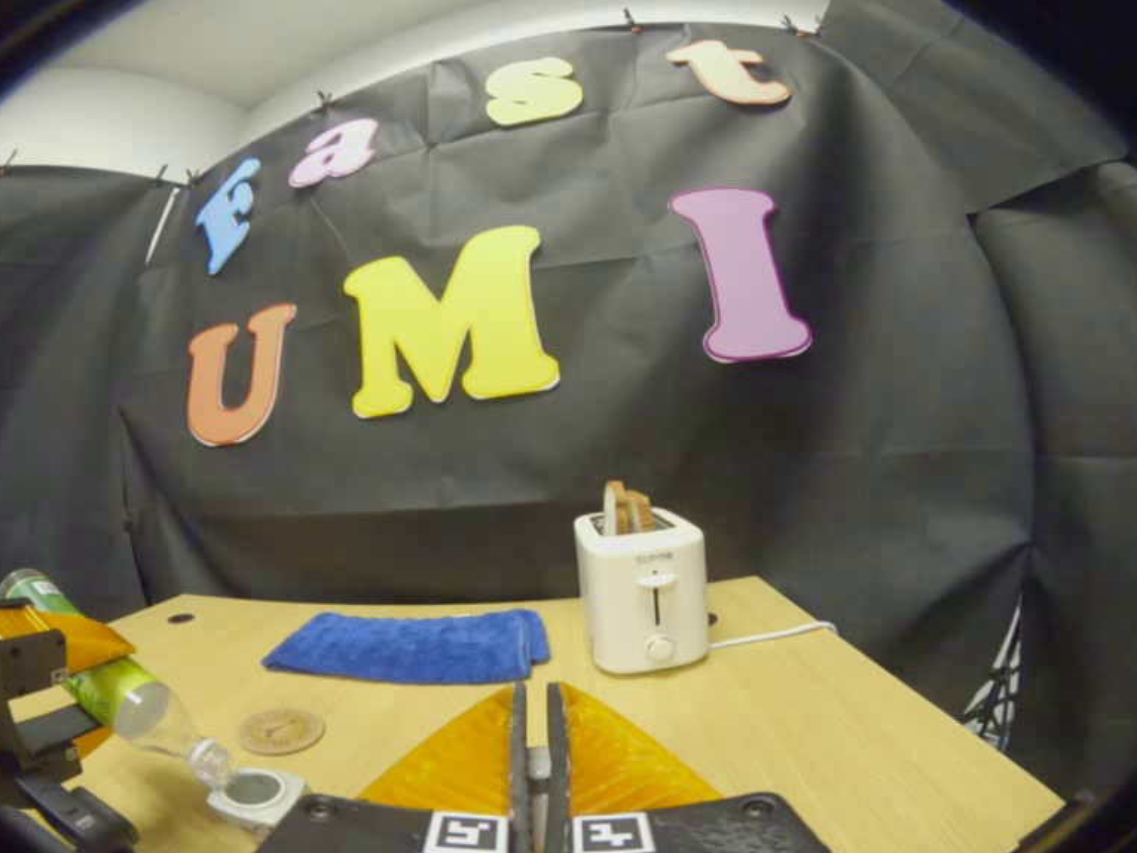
[request] How wide should I open the fingers to get around the toaster, in mm?
[reply] 121 mm
[request] Say which is nearer to the lens: the toaster or the towel.
[reply] The toaster is closer to the camera.
[request] What is the direct line distance between the towel located at column 361, row 647 and the toaster located at column 638, row 569, in mm?
[reply] About 366 mm apart.
